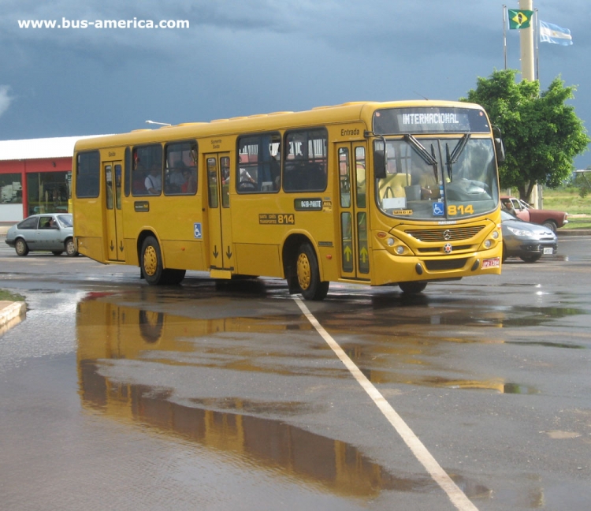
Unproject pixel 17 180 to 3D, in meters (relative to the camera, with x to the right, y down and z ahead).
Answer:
(-18.34, -4.92, 64.44)

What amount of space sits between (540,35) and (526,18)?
130cm

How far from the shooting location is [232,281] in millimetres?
20484

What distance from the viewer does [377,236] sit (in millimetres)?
14336

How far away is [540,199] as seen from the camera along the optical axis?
50.8 meters

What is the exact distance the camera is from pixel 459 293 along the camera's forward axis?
54.3 ft

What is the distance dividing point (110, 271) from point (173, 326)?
11707 millimetres

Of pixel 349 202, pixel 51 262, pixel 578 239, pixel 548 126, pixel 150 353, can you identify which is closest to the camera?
pixel 150 353

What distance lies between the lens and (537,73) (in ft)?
194

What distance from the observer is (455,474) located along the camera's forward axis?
584 cm

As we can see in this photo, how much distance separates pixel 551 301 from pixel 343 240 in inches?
130

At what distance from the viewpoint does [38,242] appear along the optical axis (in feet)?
107

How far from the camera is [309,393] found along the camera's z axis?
8.38 metres

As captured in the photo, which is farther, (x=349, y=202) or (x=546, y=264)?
(x=546, y=264)

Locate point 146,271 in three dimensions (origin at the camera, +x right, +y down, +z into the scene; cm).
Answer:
(-305, 33, 2006)

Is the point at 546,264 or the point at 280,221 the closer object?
the point at 280,221

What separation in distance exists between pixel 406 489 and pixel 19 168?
61.8m

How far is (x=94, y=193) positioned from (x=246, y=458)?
16051 millimetres

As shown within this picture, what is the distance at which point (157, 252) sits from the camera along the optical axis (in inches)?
776

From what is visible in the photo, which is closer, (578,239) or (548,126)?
(578,239)

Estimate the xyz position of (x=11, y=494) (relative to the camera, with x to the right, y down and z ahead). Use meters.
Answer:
(-1.64, 1.38, 5.64)

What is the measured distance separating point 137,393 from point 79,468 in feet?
7.98

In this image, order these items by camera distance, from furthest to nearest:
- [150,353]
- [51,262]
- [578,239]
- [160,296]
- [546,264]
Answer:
[578,239], [51,262], [546,264], [160,296], [150,353]
